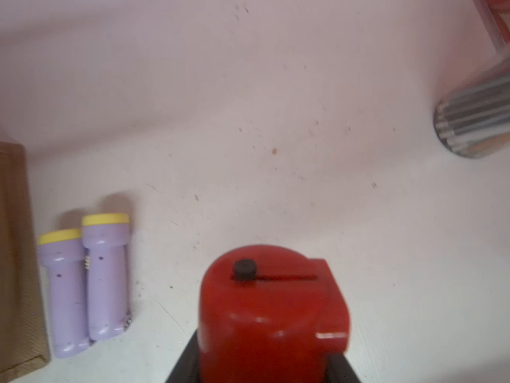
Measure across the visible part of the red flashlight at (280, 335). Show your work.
Real size ≈ 4.0 cm
Opposite edges: (198, 335), (349, 335)
Size in pixels = 349 − 198 = 151 px
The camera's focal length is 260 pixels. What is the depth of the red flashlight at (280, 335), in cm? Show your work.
Distance from the camera = focal length × real size / size in pixels = 260 × 4.0 / 151 = 6.9 cm
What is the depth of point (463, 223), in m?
0.310
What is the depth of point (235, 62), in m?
0.353
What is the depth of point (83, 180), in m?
0.326
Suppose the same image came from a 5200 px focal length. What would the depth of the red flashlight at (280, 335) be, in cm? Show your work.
Distance from the camera = focal length × real size / size in pixels = 5200 × 4.0 / 151 = 137.7 cm
